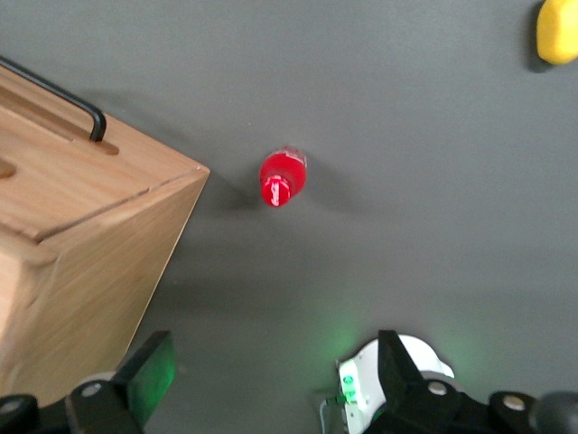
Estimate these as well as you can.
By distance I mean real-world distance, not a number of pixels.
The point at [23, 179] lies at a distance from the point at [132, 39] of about 0.299 metres.
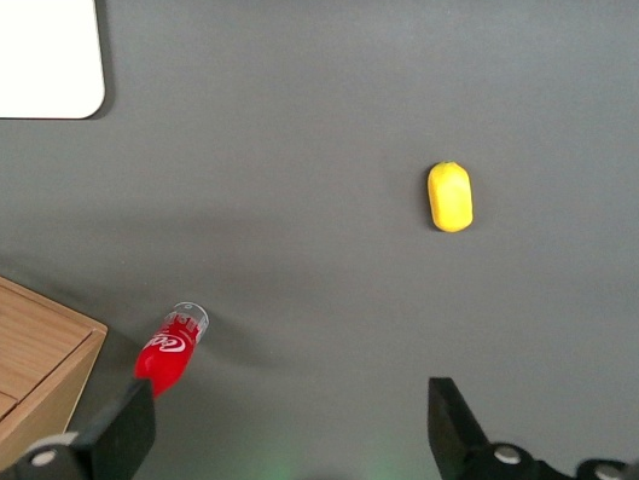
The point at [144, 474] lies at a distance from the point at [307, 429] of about 0.263 metres.
